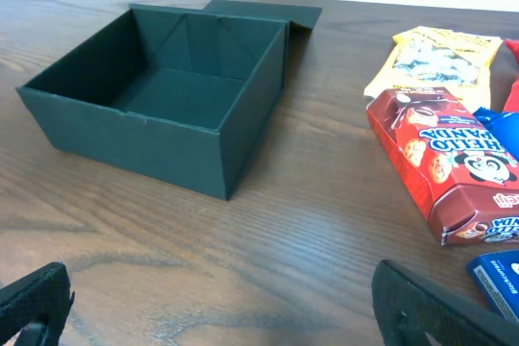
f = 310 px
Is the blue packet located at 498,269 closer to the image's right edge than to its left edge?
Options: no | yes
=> yes
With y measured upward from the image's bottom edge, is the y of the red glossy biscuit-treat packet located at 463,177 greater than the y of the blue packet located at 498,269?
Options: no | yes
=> yes
